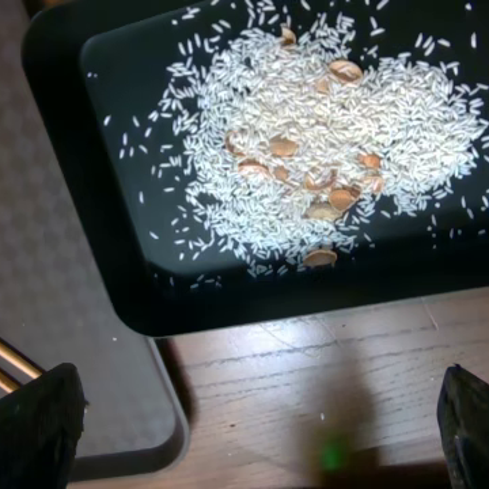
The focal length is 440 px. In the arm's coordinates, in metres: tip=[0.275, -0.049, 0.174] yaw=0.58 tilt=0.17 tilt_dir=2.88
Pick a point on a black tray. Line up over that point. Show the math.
Black tray: at (417, 264)
Where the gripper would land: (290, 212)
Gap right in the picture ≈ 0.077 m
Gap up in the picture ≈ -0.030 m
Picture right, in the arm's axes = (cos(yaw), sin(yaw)) = (cos(0.58), sin(0.58)) = (0.836, 0.548)
Picture up, in the arm's axes = (-sin(yaw), cos(yaw)) = (-0.548, 0.836)
Move = gap right × picture right + gap up × picture up = 0.077 × (0.836, 0.548) + (-0.030) × (-0.548, 0.836) = (0.081, 0.017) m
Target = tip + move = (0.275, -0.049) + (0.081, 0.017) = (0.356, -0.032) m
Length of the move = √(0.081² + 0.017²) = 0.083 m
Lined up before the move (within 0.02 m)? 0.083 ≥ 0.02, so no
